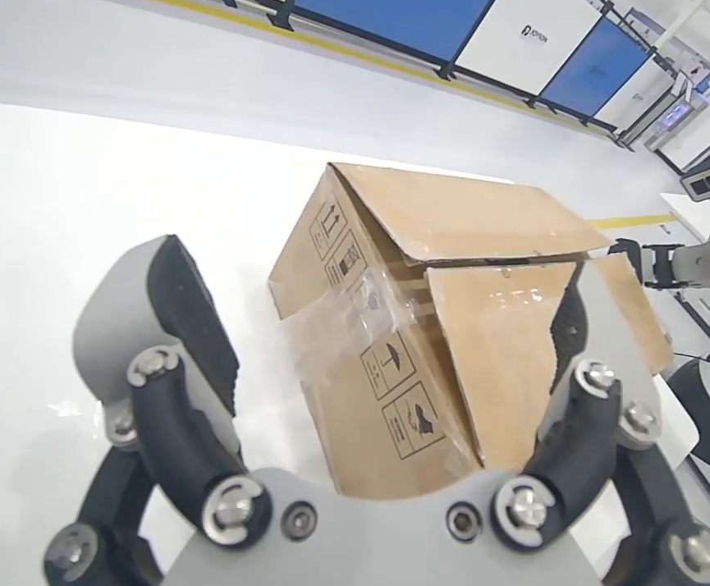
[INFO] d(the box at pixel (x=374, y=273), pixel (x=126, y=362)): 7.4 in
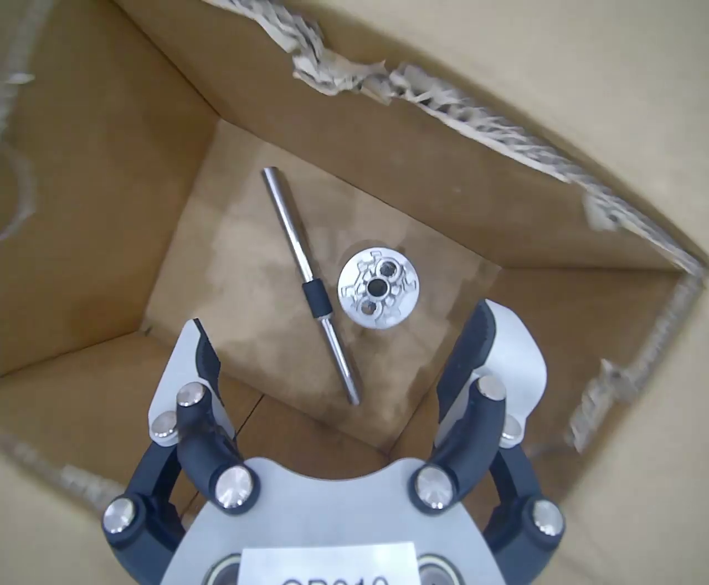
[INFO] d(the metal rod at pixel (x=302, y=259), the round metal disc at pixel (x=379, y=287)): 2.9 in
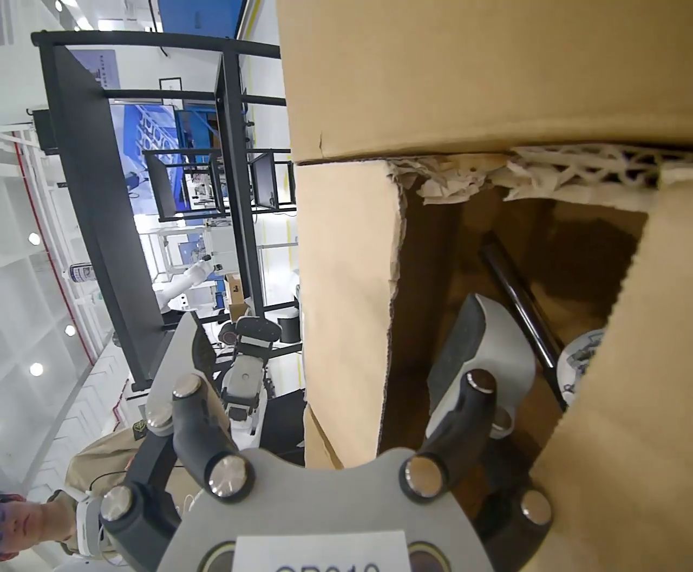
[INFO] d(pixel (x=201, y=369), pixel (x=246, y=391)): 10.3 in
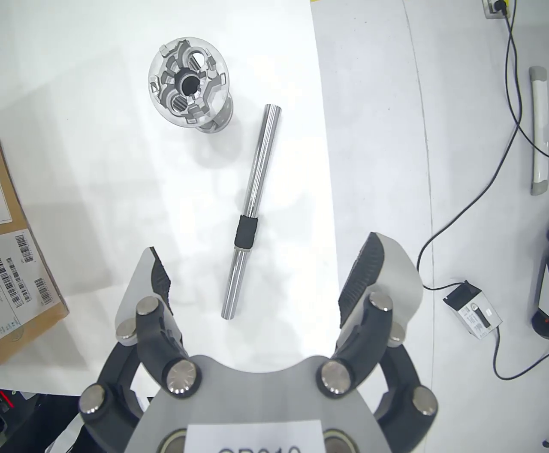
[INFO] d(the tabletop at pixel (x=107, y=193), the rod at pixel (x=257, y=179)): 6.4 in
